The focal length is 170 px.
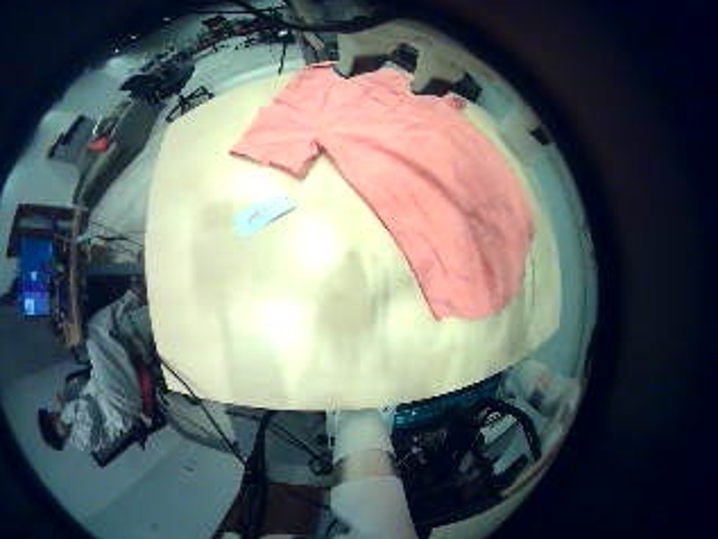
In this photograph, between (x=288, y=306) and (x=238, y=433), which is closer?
(x=288, y=306)

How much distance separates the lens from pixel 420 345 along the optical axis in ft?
0.833

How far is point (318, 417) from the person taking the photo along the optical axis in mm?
362

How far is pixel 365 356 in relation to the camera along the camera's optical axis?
0.776ft

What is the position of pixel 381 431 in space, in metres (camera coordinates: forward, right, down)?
(0.198, 0.059, 0.240)

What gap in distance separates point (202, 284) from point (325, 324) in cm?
21.5

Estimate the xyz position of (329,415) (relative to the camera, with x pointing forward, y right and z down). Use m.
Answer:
(0.243, -0.032, 0.268)

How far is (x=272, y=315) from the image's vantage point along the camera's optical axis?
21.5 centimetres

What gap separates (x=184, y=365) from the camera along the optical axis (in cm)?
16.8

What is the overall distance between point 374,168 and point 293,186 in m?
0.127

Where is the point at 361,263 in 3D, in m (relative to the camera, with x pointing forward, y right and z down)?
(0.246, 0.003, -0.008)

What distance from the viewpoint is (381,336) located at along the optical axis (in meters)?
0.243

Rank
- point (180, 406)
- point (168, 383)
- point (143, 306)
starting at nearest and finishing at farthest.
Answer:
point (168, 383) < point (143, 306) < point (180, 406)

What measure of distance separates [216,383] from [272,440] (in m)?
0.368

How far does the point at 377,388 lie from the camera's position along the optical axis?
23.6cm

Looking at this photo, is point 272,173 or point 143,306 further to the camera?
point 143,306

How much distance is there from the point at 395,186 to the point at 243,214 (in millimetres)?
237

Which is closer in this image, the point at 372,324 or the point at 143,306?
the point at 372,324

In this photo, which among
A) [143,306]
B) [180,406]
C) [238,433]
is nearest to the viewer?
[238,433]

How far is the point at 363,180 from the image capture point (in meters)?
0.250

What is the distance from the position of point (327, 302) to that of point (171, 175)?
0.441m

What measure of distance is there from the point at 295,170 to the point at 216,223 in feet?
0.506

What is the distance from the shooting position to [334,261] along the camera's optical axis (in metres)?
0.239
